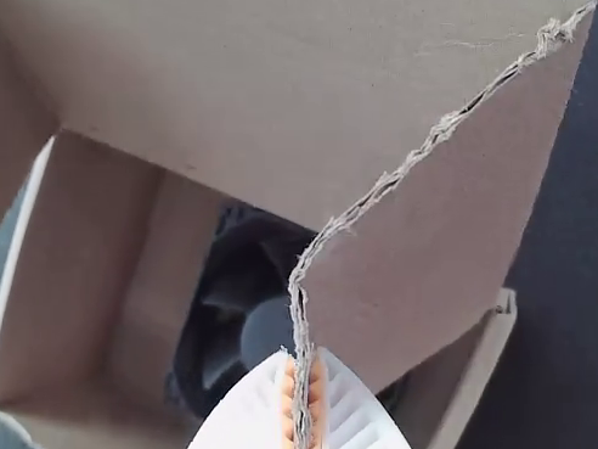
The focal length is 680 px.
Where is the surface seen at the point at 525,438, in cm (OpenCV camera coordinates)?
(9.8, 9.1, 26.2)

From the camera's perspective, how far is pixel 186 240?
1.017 feet

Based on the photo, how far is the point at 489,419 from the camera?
0.27m

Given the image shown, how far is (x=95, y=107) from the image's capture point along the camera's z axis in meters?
0.21

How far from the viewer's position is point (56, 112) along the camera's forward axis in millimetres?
226

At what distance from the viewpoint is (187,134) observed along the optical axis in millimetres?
201

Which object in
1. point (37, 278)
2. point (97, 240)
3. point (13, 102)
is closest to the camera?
point (13, 102)

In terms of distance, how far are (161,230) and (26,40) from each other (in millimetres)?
142

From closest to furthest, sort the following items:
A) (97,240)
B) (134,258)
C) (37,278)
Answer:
(37,278), (97,240), (134,258)

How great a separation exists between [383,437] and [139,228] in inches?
8.39

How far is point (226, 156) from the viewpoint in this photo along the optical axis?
203 mm

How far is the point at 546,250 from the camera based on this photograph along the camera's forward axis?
0.26 m

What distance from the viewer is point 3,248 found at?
35.5 cm

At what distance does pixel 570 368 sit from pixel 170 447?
180 millimetres

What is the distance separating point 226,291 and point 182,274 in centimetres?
4.4

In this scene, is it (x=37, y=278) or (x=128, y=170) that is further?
(x=128, y=170)

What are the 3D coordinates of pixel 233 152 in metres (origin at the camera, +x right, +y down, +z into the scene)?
(-0.019, -0.022, 0.200)

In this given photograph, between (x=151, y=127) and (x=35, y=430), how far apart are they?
0.434ft

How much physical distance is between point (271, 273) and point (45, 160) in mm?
102

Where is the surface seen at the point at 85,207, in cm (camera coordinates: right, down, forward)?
(-8.9, -0.8, 26.7)

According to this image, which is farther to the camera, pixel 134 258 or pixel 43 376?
pixel 134 258

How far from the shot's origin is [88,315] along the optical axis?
0.29m

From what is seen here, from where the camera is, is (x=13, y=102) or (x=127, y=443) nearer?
(x=13, y=102)
